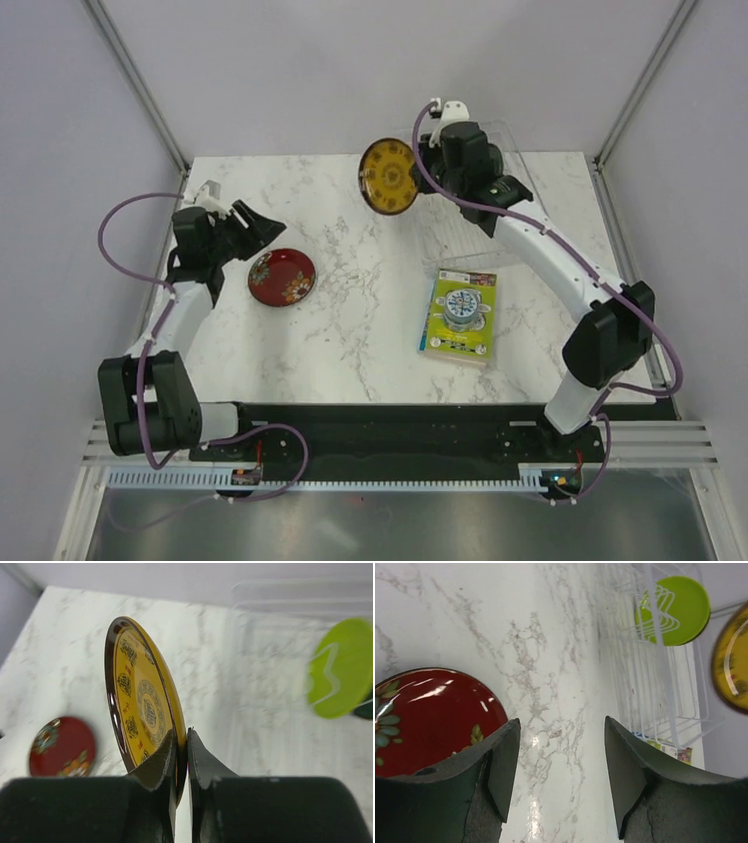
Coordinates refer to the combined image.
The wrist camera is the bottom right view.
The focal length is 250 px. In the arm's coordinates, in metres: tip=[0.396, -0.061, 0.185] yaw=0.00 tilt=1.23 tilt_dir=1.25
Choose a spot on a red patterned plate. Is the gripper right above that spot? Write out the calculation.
Red patterned plate: at (421, 719)
Where the gripper would land: (461, 735)
Error right in the image ≈ -0.041 m
Error up in the image ≈ 0.014 m
Image right, in the arm's axes = (cos(yaw), sin(yaw)) = (cos(0.00), sin(0.00)) = (1.000, 0.000)
Image up, in the arm's axes = (-sin(yaw), cos(yaw)) = (0.000, 1.000)
Move = error right * image right + error up * image up = -0.041 * (1.000, 0.000) + 0.014 * (0.000, 1.000) = (-0.041, 0.014) m
New position = tip + move = (0.396, -0.061) + (-0.041, 0.014) = (0.355, -0.047) m
Length of the move = sqrt((-0.041)^2 + 0.014^2) = 0.043 m
Lined up (within 0.02 m)? 0.043 >= 0.02, so no
